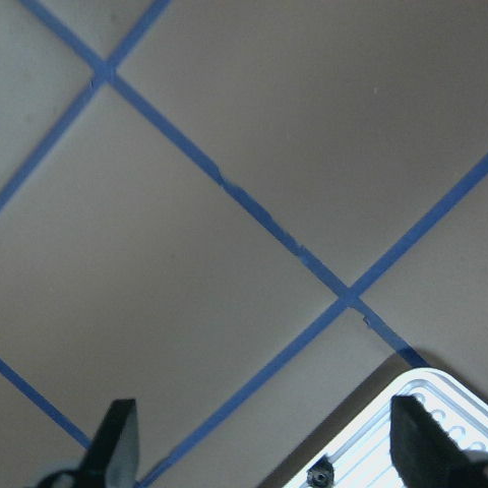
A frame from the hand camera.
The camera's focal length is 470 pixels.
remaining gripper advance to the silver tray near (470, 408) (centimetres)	17.9
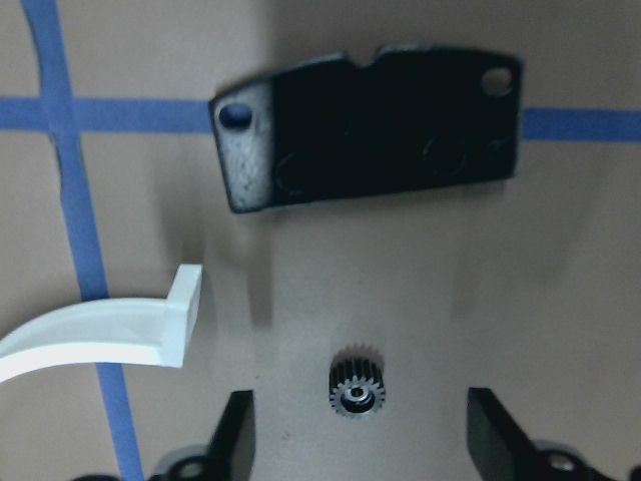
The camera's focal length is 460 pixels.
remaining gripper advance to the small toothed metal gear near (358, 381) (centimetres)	1.4
